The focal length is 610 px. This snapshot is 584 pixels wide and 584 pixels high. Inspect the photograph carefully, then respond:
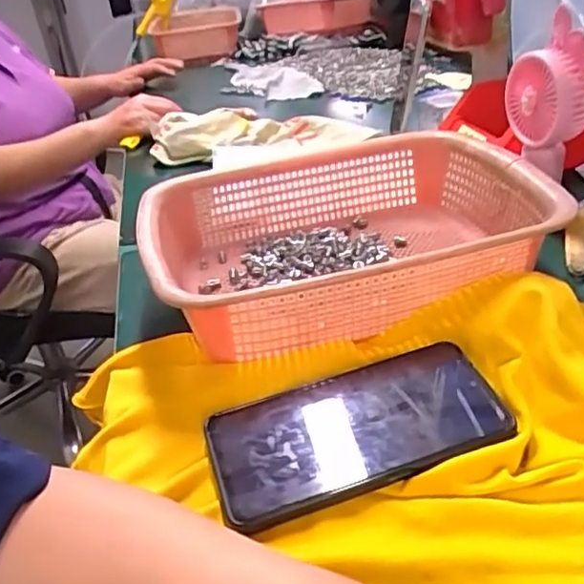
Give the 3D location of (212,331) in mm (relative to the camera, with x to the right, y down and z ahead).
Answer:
(-51, 26, 394)

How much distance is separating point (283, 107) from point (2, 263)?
0.549 m

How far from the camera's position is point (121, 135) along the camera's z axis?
2.942 feet

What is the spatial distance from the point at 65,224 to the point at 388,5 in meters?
0.785

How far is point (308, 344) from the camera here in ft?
1.330

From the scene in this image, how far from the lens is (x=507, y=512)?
0.999 ft

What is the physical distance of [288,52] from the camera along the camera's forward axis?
1332 millimetres

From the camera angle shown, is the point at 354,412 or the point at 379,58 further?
the point at 379,58

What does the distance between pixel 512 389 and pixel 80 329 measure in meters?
0.951

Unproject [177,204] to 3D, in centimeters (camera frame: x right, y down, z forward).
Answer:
(-9.6, -7.3, 51.2)

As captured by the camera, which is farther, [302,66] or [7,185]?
[302,66]

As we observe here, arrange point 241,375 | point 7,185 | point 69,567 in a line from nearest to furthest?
point 69,567 → point 241,375 → point 7,185

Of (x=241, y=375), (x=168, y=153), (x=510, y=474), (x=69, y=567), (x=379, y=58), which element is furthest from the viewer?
(x=379, y=58)

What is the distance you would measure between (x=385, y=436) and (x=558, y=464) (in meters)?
0.090

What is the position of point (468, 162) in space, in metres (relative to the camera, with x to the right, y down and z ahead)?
(0.153, -0.112, 0.530)

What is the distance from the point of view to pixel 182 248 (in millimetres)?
521

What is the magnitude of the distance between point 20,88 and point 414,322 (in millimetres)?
919

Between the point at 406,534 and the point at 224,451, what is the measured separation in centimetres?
10.6

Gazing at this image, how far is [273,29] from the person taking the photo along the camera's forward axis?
145.2 cm

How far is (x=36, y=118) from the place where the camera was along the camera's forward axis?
1053 millimetres

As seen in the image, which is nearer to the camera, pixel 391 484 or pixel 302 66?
pixel 391 484

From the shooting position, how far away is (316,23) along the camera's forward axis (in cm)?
135.0

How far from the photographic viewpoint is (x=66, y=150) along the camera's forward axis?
93.9 centimetres
